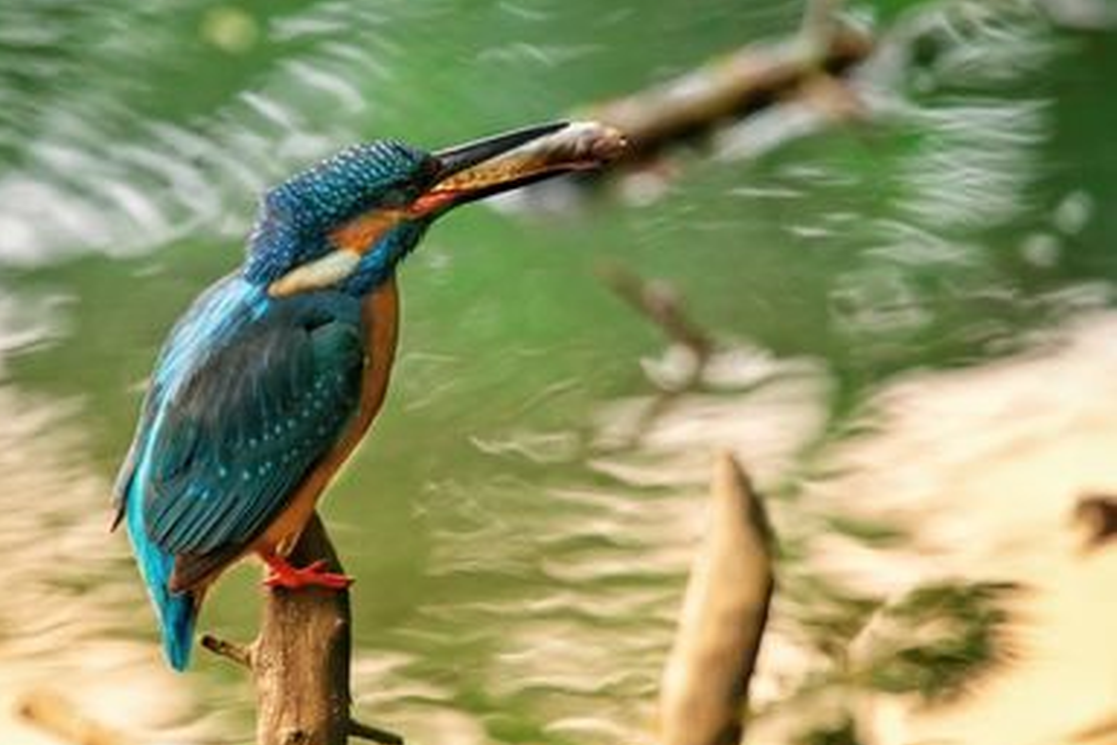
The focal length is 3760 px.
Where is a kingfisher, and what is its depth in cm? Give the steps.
Location: (295, 362)
Edge pixels: (143, 577), (551, 123)
Size in pixels = sqrt((551 - 143)**2 + (577 - 123)**2) = 610 px
Physical size ~ 12.0 cm
Distance from the camera = focal length * physical size / size in pixels = 3760 * 12.0 / 610 = 74.0 cm
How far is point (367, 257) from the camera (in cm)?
74.0
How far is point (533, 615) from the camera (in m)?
0.957
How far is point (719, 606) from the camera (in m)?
0.792
